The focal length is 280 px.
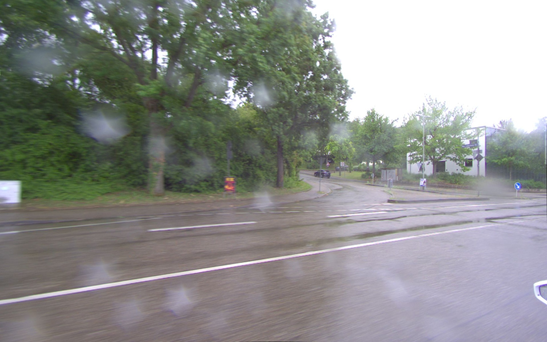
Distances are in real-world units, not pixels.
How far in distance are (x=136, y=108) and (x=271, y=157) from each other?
1127 centimetres

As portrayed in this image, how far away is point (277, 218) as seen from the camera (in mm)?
8776

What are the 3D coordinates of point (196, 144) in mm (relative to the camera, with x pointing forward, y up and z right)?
(17657, 1707, -4975)

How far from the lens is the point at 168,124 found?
14939 millimetres

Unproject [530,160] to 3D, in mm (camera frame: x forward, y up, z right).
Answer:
(46358, 2007, 42122)

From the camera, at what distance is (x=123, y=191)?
14.8 m

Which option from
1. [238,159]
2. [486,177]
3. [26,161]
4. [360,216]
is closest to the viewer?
[360,216]

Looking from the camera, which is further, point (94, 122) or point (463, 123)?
point (463, 123)

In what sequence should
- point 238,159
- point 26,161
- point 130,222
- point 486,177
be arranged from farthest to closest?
point 486,177 → point 238,159 → point 130,222 → point 26,161

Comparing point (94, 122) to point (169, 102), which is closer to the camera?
point (169, 102)

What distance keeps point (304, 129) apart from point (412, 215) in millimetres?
17104

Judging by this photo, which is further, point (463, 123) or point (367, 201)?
point (463, 123)

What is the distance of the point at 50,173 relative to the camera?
13.3 meters

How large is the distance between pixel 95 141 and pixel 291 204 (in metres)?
11.4

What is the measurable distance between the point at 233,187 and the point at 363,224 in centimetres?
921

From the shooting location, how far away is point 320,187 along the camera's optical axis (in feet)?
95.3

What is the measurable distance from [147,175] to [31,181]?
464cm

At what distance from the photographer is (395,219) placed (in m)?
9.00

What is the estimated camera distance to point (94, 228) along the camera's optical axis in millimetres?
14824

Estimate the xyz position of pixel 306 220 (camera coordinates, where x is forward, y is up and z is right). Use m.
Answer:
(8.74, -1.41, 0.98)

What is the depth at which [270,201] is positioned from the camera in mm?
15275

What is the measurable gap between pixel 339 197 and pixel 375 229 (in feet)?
35.4

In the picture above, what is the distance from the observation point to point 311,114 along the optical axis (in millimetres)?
23873
